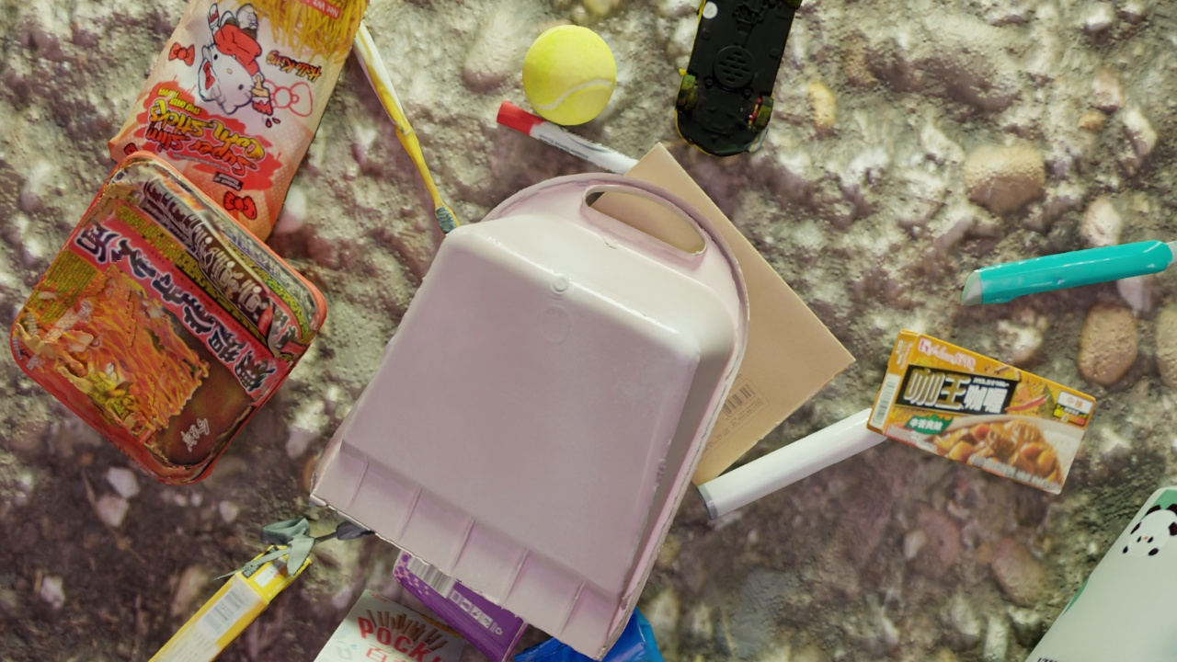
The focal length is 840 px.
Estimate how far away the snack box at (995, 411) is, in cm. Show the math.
Edge pixels: (883, 376), (1078, 448)
Real size ~ 14.6 cm
Size in pixels = sqrt((1078 - 883)**2 + (448 - 376)**2) = 208 px
Depth = focal length * real size / size in pixels = 840 * 14.6 / 208 = 59.0 cm
